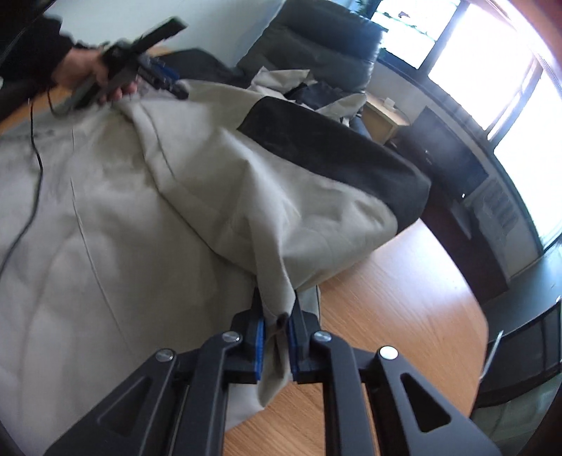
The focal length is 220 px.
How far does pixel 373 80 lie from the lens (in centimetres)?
117.1

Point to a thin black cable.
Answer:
[35, 147]

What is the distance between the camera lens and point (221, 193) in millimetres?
151

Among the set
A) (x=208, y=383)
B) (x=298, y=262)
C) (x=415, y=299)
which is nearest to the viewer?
(x=208, y=383)

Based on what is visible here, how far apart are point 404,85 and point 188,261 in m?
1.749

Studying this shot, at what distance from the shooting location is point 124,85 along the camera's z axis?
0.203 m

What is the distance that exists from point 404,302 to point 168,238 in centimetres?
32.9

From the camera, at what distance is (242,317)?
3.70 inches

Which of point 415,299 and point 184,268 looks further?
point 415,299

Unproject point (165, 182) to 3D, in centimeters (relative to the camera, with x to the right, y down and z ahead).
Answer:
(-9.0, -4.6, 16.1)

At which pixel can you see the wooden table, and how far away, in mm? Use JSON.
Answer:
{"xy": [386, 316], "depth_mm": 255}

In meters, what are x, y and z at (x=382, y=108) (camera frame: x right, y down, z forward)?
(0.776, -0.926, 1.195)

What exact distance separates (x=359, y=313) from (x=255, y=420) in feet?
0.571

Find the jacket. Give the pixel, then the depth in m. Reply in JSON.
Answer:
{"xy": [141, 210], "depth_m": 0.150}

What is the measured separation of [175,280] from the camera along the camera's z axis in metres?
0.140

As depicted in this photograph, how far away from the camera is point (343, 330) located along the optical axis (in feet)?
0.727

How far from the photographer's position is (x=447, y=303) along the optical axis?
32.4 centimetres

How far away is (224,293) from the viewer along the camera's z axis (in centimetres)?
14.0

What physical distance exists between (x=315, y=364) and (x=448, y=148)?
65.62 inches

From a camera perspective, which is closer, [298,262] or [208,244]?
[298,262]
